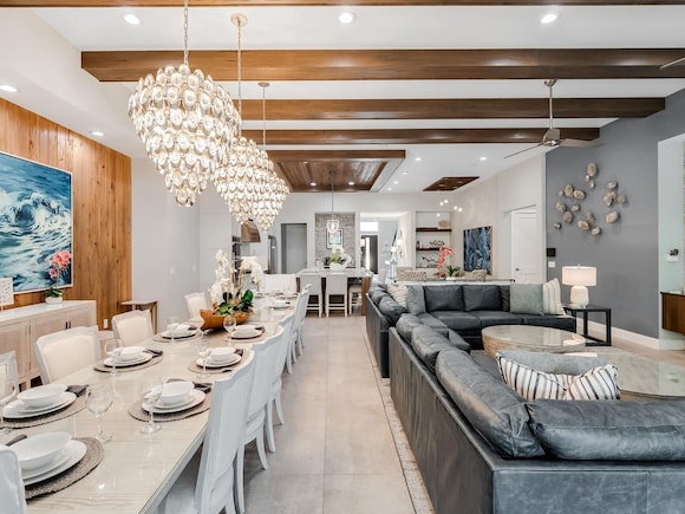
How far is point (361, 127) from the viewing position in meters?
5.58

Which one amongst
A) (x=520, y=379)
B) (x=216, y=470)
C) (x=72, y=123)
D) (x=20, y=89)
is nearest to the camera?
(x=216, y=470)

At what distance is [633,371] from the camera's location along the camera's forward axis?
9.27ft

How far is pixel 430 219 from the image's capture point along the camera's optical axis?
11276mm

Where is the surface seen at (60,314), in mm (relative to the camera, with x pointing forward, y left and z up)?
(3604, 2758, -564)

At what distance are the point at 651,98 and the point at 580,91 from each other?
3.57ft

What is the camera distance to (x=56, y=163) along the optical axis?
4.04m

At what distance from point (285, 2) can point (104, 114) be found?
2.58 m

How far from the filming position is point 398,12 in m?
2.85

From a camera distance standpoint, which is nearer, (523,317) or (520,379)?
(520,379)

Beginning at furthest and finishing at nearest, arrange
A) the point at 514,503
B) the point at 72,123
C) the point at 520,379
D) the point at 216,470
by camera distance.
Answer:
the point at 72,123, the point at 520,379, the point at 216,470, the point at 514,503

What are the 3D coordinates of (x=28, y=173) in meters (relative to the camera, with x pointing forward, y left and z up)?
(3.62, 3.10, 0.83)

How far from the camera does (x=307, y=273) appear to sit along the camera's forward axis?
7591mm

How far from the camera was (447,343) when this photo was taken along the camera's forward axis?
2.28m

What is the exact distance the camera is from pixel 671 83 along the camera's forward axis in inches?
170

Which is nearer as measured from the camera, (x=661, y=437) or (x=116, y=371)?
(x=661, y=437)

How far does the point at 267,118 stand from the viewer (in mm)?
4697

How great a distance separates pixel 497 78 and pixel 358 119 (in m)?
1.84

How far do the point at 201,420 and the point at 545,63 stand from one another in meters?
3.94

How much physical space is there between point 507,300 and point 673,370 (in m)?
2.55

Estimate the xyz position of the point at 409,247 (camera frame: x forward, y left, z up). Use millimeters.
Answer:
(10957, -1931, 282)

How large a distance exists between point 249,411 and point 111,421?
73 centimetres
